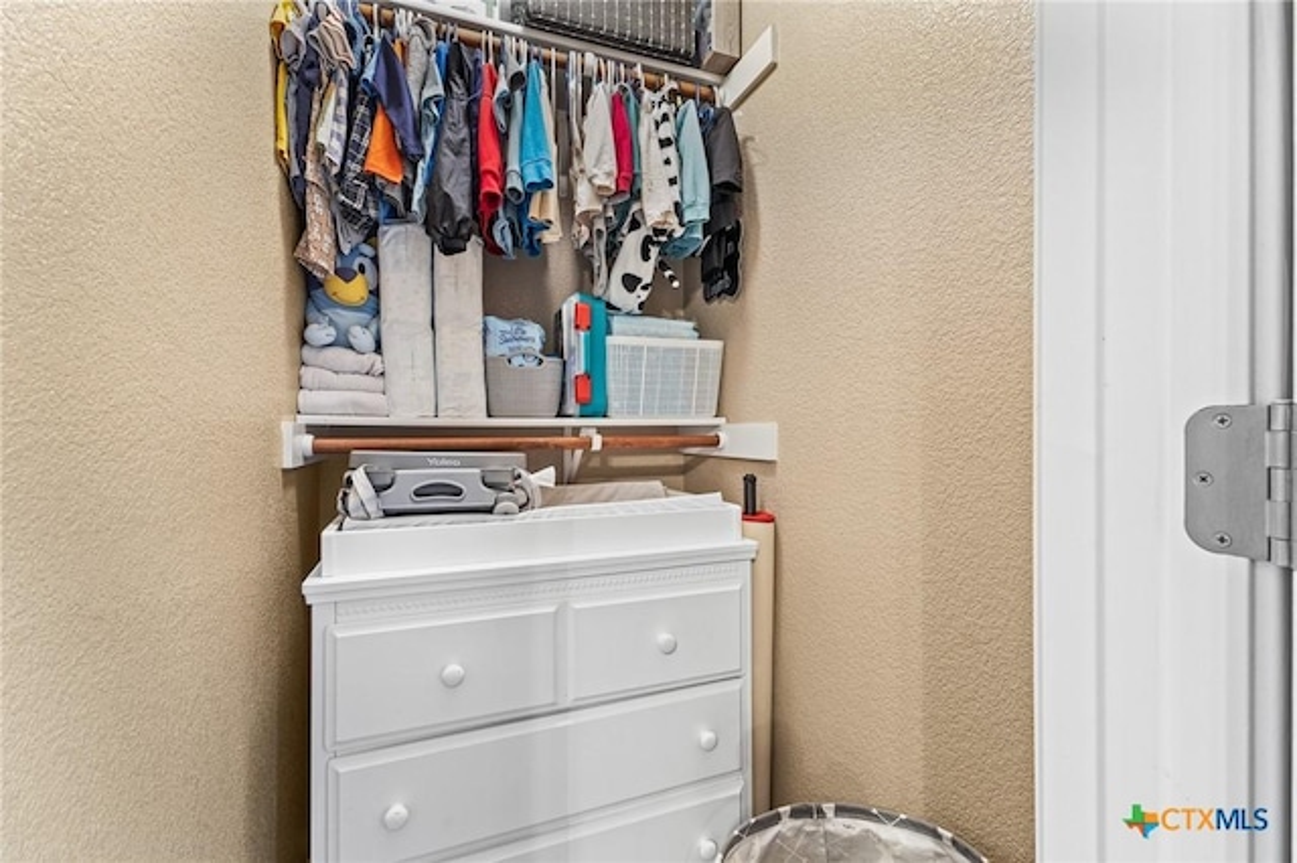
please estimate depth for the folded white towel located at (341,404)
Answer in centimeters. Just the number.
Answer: 149.0
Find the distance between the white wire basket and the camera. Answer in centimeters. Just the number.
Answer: 176.1
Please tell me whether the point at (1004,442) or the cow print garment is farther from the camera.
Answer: cow print garment
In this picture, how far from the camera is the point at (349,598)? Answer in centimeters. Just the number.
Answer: 115.7
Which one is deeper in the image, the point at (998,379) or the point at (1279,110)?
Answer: point at (998,379)
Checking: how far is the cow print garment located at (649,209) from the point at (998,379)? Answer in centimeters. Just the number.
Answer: 93.6
